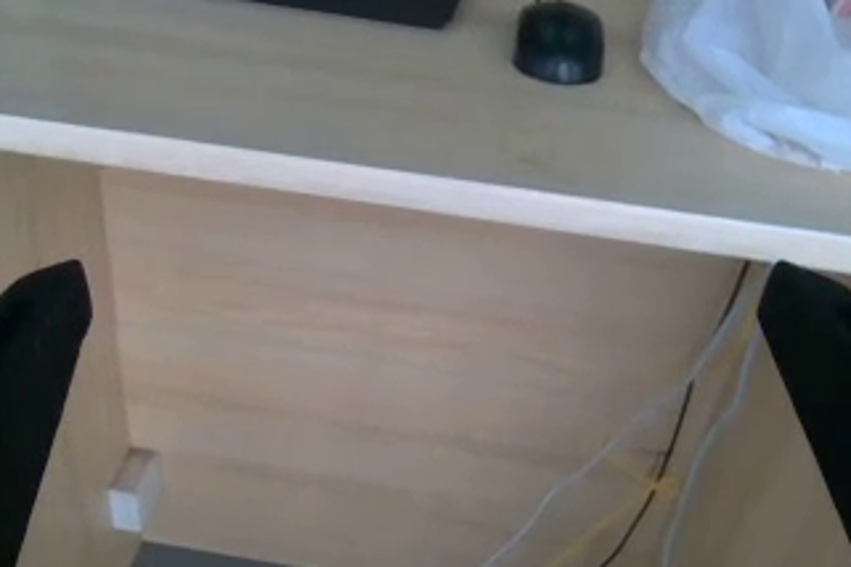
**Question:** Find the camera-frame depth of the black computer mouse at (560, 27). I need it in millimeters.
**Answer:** 510

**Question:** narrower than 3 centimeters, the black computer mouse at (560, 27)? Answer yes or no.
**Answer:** no

